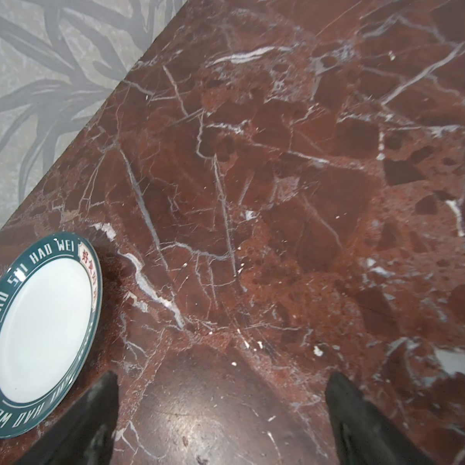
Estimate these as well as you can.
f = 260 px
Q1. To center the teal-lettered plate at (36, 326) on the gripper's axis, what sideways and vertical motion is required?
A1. 21.8 cm to the left and 14.0 cm down

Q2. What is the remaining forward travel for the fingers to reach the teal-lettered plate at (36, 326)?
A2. 16.5 cm

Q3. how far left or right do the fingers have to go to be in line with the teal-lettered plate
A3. 21.8 cm to the left

